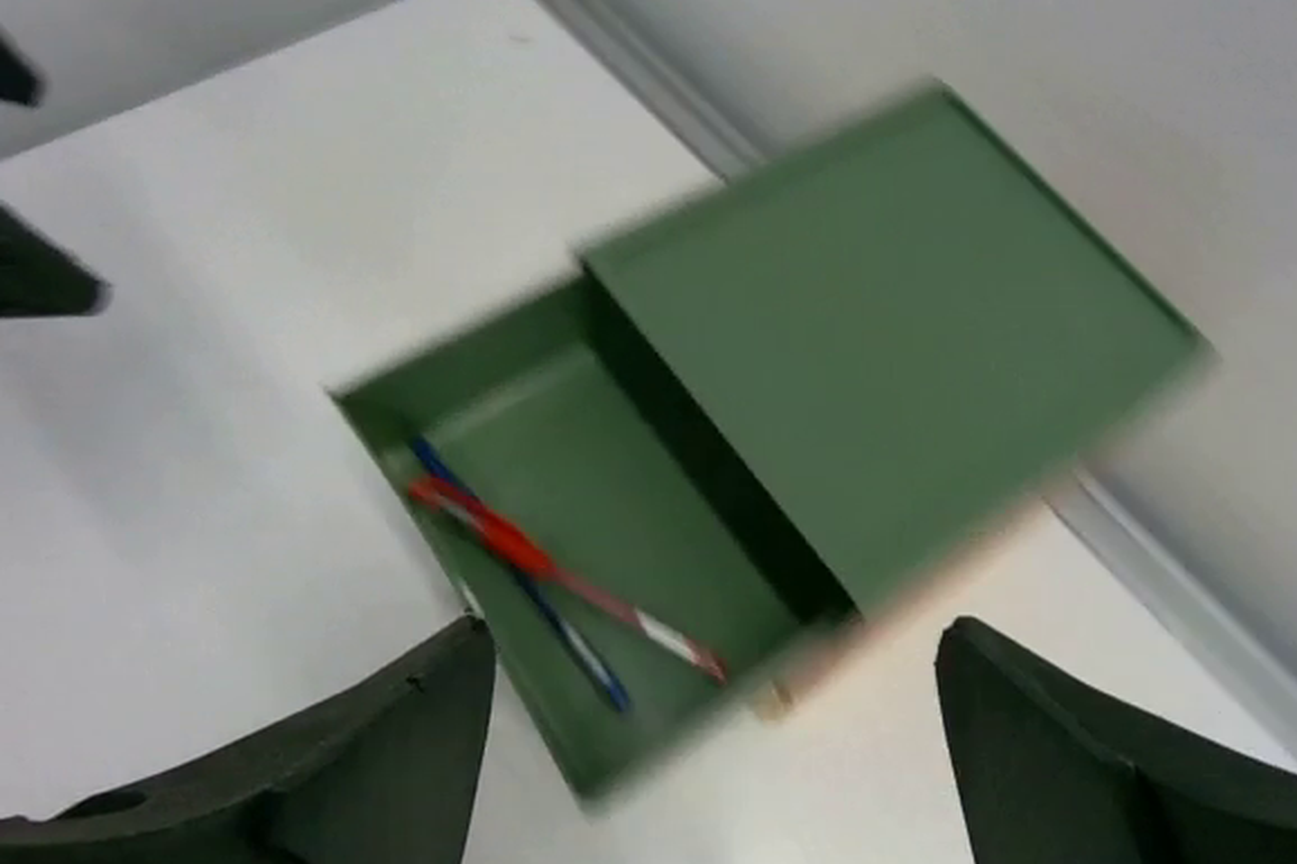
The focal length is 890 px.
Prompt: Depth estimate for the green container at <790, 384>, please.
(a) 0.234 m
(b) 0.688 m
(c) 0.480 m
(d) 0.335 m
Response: d

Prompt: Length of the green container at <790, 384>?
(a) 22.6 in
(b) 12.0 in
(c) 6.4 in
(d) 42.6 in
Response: b

